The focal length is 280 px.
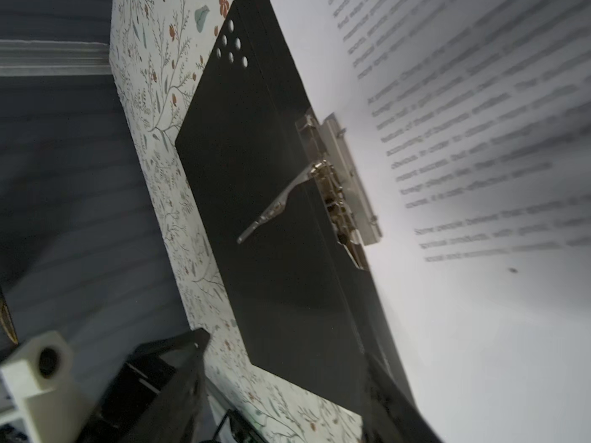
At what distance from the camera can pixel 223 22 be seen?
0.223 metres

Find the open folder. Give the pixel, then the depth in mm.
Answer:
(266, 228), 256 mm

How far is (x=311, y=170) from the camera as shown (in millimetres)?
188

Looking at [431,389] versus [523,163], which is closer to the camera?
[523,163]

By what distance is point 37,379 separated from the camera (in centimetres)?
19.0

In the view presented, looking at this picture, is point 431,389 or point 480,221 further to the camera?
point 431,389

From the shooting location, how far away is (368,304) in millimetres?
185

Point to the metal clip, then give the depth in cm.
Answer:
(347, 181), 17.0 cm

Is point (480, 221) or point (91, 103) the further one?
point (91, 103)

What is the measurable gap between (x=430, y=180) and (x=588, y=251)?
56 mm

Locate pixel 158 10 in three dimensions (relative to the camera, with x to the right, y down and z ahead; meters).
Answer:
(-0.162, -0.234, 0.316)

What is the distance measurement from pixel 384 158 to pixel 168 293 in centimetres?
67.1

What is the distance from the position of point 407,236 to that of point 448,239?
2.1cm

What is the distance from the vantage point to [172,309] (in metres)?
0.684

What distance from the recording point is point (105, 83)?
0.642m

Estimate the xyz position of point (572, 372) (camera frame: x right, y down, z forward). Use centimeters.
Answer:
(10.3, 5.2, 11.3)

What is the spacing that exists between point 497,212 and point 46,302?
739 millimetres

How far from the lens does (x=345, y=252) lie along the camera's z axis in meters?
0.187

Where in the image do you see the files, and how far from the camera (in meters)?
(548, 333), 0.115 meters

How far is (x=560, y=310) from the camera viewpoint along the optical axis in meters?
0.110
